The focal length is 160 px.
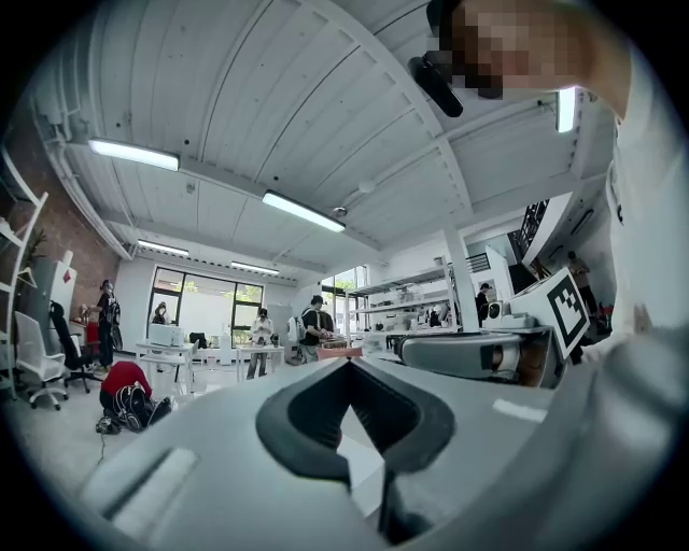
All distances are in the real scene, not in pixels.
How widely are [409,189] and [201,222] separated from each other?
11.592 ft

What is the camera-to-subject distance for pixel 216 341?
13.043 ft

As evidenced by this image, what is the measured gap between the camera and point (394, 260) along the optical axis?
7.67 meters

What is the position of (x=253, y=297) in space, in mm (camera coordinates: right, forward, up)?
(-3185, 5134, -723)

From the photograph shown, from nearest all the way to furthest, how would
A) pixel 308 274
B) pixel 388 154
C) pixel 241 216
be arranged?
1. pixel 388 154
2. pixel 241 216
3. pixel 308 274

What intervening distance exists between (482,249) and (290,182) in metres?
8.39

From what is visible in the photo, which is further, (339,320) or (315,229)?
(339,320)

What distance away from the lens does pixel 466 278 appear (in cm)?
213.2

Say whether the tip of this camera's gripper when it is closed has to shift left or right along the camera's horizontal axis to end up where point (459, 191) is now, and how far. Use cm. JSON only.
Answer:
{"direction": "right", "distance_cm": 154.3}

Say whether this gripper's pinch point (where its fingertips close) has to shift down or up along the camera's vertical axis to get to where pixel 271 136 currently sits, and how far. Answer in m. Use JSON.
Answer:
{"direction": "up", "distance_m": 1.457}

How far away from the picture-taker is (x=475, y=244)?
650.6 cm

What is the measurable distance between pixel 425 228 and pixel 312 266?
3.03m

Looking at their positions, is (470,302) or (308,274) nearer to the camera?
(470,302)

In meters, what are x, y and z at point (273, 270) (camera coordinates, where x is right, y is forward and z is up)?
(-1.814, 3.893, 0.153)

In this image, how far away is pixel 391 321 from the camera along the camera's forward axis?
8.078ft

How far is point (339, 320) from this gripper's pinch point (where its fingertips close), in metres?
6.93

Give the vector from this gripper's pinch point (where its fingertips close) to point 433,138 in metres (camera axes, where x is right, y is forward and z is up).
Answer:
(0.897, 1.138, 1.490)

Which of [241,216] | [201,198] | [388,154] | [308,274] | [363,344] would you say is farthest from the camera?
[308,274]

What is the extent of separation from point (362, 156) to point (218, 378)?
4.57m

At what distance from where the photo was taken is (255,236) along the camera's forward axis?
9.765ft

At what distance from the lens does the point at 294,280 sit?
5991mm

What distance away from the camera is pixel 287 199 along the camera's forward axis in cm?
170.0

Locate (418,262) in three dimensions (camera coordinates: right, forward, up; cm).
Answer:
(322.5, 683.6, 65.3)

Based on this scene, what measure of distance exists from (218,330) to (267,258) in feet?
9.84

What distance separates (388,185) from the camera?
1.96 m

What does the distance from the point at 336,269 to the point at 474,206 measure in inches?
136.25
